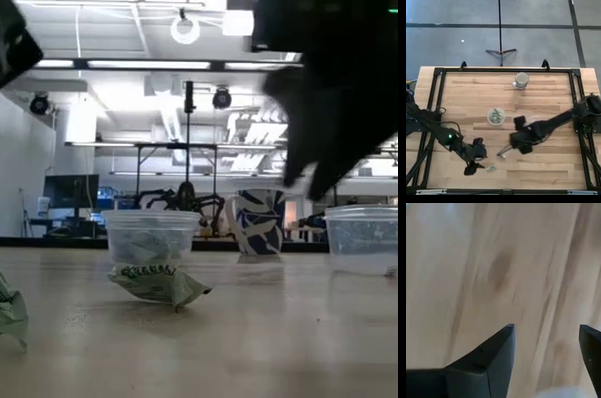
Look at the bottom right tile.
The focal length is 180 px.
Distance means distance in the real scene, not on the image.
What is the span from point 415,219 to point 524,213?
0.308ft

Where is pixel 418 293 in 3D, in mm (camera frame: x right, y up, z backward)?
(-69, 6, -158)

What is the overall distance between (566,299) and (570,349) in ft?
0.186

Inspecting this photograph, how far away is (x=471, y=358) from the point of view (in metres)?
0.068

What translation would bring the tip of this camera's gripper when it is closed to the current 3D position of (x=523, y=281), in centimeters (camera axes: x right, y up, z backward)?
(-0.8, 3.7, -6.8)

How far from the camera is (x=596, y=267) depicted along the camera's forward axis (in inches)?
7.45

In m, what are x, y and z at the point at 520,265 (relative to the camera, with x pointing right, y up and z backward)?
(0.017, 0.035, -0.172)

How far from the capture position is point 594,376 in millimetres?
80

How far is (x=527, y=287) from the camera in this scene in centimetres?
17.5

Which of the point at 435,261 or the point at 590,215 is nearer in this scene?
the point at 435,261

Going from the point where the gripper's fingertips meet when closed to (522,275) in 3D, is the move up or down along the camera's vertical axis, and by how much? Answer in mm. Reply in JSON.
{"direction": "up", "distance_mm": 44}

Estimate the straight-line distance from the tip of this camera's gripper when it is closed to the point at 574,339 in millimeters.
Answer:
101

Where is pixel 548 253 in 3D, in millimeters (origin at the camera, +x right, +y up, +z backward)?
(46, 49, -177)

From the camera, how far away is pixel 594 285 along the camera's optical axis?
0.622 feet

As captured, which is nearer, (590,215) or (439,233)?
(439,233)

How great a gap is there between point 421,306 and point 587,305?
0.544 ft

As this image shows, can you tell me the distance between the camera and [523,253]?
0.172 meters

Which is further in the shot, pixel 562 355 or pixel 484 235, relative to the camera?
pixel 562 355

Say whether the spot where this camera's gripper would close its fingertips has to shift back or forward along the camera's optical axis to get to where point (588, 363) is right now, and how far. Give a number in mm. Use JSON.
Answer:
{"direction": "back", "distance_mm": 20}

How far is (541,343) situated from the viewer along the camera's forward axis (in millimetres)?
181

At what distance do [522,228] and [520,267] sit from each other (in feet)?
0.126

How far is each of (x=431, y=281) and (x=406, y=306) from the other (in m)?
0.028

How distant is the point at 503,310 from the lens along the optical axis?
0.172 metres

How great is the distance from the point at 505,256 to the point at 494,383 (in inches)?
4.91

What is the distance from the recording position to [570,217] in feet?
0.589
